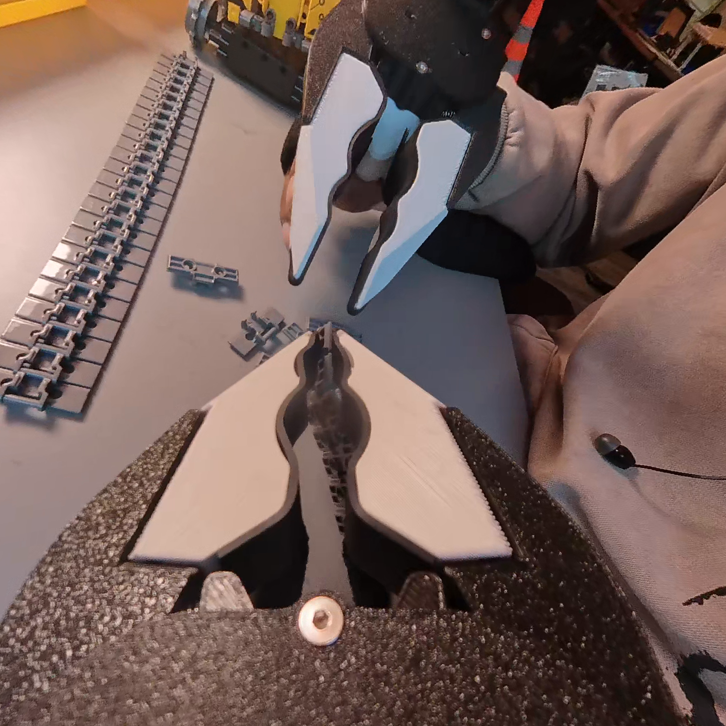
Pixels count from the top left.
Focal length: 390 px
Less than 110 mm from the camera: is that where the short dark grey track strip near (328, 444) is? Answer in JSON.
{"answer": false}

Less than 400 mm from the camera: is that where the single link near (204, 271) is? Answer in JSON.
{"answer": true}

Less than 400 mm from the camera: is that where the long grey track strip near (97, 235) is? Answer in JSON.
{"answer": true}

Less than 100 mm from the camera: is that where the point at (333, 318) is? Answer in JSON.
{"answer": false}

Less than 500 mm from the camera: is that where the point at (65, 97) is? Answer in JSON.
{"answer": true}

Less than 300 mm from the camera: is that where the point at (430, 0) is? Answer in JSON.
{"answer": true}

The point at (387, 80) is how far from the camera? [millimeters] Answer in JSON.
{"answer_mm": 188}

